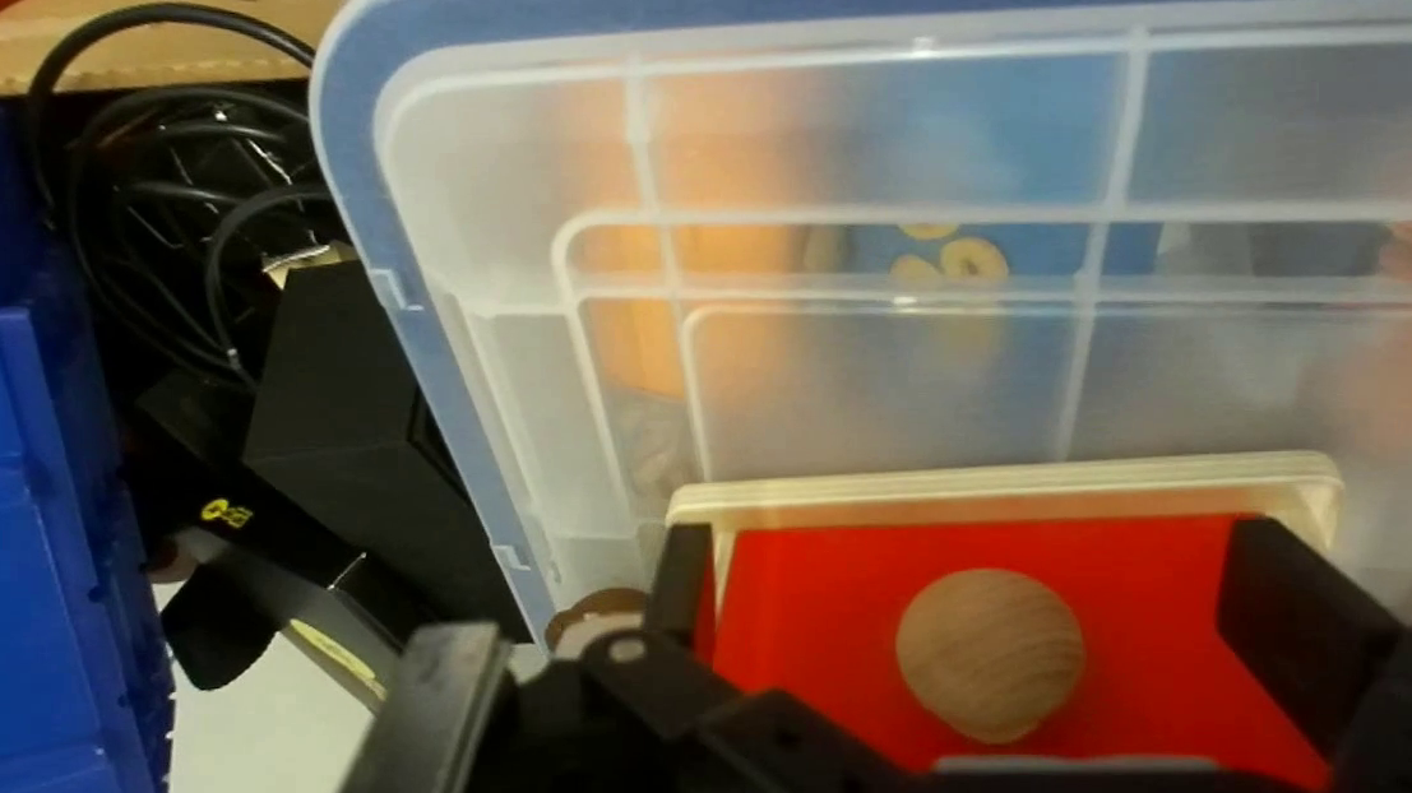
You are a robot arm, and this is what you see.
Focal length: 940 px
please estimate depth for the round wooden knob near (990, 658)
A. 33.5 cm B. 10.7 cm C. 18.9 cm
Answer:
C. 18.9 cm
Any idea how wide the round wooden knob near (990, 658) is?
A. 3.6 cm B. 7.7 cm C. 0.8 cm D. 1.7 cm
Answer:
A. 3.6 cm
